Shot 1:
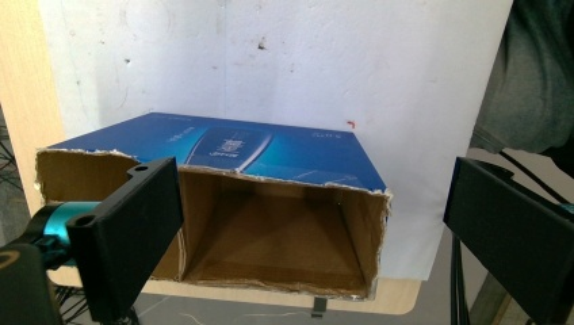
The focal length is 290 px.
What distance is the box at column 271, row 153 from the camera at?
The box at column 271, row 153 sits 24.2cm from the camera.
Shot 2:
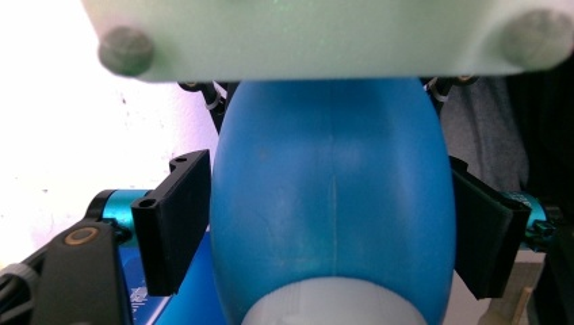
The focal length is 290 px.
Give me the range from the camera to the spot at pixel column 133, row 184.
The range from the camera to the spot at pixel column 133, row 184 is 31.9cm.
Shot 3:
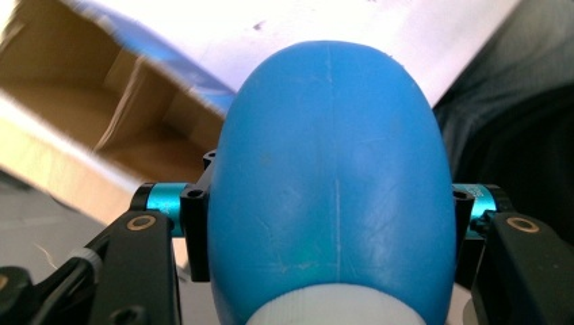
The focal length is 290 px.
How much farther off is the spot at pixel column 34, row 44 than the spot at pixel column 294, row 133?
The spot at pixel column 34, row 44 is more remote from the camera than the spot at pixel column 294, row 133 by 18.4cm.
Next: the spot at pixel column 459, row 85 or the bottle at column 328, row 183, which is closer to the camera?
Depth-wise, of the spot at pixel column 459, row 85 and the bottle at column 328, row 183, the nearer is the bottle at column 328, row 183.
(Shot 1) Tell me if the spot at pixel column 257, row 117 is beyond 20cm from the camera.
Yes
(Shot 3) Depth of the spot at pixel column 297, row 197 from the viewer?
The distance from the camera to the spot at pixel column 297, row 197 is 6.5cm.
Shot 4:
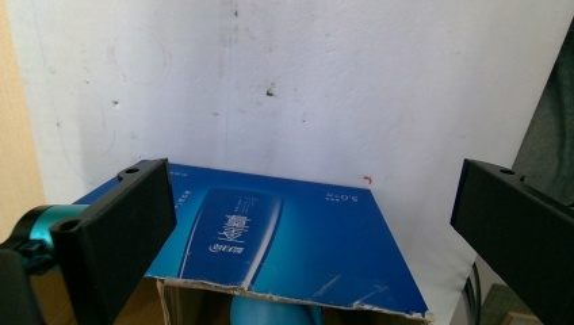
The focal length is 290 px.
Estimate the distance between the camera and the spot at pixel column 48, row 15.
Looking through the camera, the spot at pixel column 48, row 15 is about 26.6cm away.
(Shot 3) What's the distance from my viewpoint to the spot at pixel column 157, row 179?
The spot at pixel column 157, row 179 appears at a camera distance of 28.0cm.
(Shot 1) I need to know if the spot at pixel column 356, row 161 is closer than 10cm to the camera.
No
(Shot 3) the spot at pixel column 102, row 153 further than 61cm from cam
No
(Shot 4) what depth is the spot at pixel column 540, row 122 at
The spot at pixel column 540, row 122 sits 36.9cm from the camera.
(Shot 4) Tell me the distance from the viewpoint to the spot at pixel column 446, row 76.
The spot at pixel column 446, row 76 is at a depth of 27.2cm.
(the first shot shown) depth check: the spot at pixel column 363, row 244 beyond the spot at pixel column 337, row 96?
No
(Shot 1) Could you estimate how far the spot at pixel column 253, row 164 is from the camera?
The spot at pixel column 253, row 164 appears at a camera distance of 21.5cm.
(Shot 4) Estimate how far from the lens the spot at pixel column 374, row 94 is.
In camera coordinates, the spot at pixel column 374, row 94 has a depth of 27.9cm.
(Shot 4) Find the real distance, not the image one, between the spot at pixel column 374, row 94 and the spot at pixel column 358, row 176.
distance from the spot at pixel column 374, row 94 to the spot at pixel column 358, row 176 is roughly 8.5cm
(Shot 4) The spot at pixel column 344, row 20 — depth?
The spot at pixel column 344, row 20 lies at roughly 25.9cm from the camera.
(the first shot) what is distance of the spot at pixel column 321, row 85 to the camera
The camera sees the spot at pixel column 321, row 85 at a depth of 33.4cm.
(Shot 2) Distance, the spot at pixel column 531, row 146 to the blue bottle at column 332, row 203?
The vector from the spot at pixel column 531, row 146 to the blue bottle at column 332, row 203 has a length of 39.0cm.
